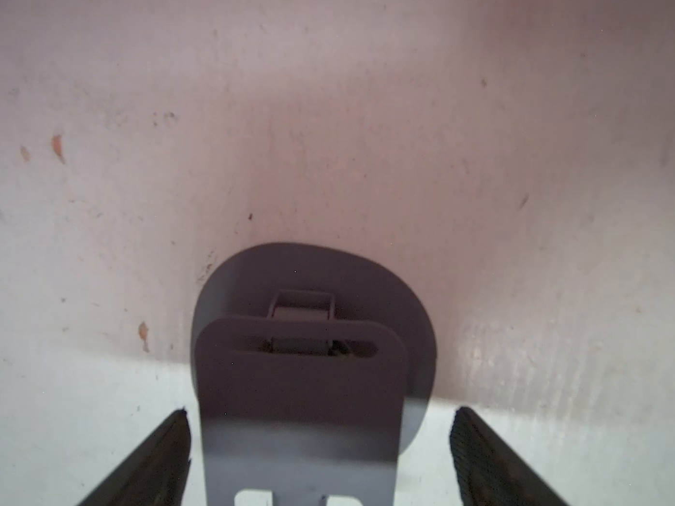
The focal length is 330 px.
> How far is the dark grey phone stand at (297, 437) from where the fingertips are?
0.016 metres
